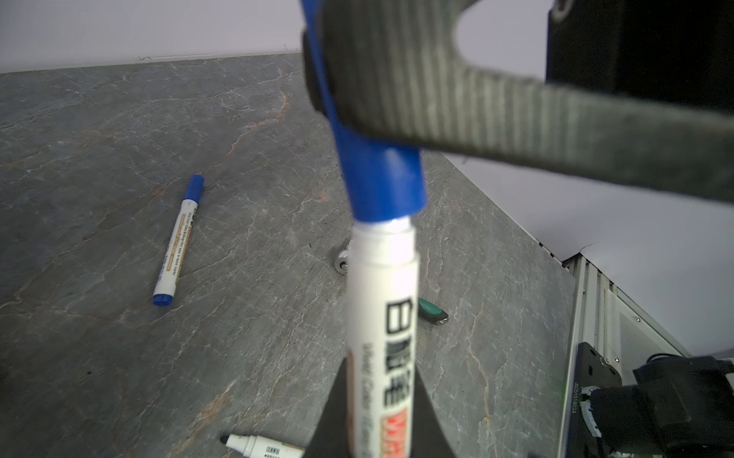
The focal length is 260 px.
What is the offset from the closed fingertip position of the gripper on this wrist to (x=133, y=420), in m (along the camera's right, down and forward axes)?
(-0.168, 0.079, 0.088)

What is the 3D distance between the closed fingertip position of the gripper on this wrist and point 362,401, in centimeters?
5.0

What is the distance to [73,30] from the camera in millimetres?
318

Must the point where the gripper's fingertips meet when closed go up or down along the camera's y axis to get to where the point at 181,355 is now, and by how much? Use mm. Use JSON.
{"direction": "down", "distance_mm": 49}

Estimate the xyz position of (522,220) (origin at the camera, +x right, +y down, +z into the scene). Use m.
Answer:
(0.343, -0.009, 0.587)

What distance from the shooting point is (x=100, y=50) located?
1.131 feet

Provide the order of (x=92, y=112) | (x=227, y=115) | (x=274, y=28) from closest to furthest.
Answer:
(x=92, y=112) < (x=227, y=115) < (x=274, y=28)

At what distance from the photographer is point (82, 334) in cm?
19.5

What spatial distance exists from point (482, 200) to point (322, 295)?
1.247 ft

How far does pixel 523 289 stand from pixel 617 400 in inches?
6.25

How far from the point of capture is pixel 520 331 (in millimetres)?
368

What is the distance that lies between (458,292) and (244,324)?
0.269 metres

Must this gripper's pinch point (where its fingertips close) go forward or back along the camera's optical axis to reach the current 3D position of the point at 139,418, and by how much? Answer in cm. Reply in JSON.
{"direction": "forward", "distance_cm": 8.9}

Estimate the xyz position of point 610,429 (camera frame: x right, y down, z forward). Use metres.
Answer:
(0.271, 0.218, 0.293)

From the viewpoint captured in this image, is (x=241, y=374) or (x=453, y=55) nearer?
(x=453, y=55)

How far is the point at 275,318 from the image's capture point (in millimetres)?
253

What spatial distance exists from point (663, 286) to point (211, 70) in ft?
2.926

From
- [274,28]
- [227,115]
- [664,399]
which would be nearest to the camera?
[664,399]

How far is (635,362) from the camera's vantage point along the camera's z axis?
0.431 m

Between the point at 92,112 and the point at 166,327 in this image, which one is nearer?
the point at 166,327

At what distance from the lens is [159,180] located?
0.282 m

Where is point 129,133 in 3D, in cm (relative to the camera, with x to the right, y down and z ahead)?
(-28.1, -9.9, 29.7)

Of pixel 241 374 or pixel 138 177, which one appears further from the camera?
pixel 138 177

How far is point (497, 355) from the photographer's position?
1.090 feet

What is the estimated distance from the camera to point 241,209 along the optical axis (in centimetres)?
30.1

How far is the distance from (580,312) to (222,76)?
70.3cm

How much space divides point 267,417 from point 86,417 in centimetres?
11.7
